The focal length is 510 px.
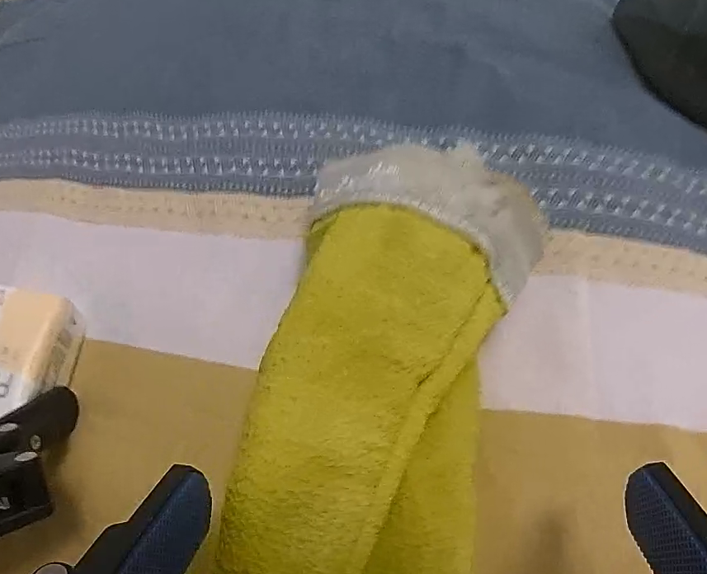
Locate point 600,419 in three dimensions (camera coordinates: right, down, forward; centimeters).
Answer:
(8.3, 4.5, 15.6)

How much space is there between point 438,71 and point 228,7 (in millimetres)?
214

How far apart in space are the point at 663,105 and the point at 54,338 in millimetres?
332

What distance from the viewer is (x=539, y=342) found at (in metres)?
0.175

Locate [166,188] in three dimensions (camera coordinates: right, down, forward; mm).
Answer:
(-99, -52, 255)

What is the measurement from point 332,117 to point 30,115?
26.3 cm

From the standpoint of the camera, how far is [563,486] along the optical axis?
0.478 ft

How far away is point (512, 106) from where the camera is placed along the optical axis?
0.858 feet

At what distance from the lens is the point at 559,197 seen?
8.29 inches

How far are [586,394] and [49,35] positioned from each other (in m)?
0.591

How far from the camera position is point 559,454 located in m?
0.152

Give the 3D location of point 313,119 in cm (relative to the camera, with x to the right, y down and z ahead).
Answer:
(-2.4, -9.5, 28.1)

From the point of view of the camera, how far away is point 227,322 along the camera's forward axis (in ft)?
0.647

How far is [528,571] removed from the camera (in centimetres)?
13.2

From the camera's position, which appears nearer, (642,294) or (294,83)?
(642,294)

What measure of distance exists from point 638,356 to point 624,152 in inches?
4.48

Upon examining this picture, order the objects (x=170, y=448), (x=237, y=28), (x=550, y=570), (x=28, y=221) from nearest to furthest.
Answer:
(x=550, y=570), (x=170, y=448), (x=28, y=221), (x=237, y=28)

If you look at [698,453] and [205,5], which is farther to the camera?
[205,5]

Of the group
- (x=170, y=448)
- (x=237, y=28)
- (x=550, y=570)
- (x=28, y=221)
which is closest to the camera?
(x=550, y=570)

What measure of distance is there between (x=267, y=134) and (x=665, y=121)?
22.4 centimetres

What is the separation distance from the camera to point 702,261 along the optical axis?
182mm

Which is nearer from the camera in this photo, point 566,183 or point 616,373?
point 616,373

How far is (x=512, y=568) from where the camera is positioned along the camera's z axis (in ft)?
0.439
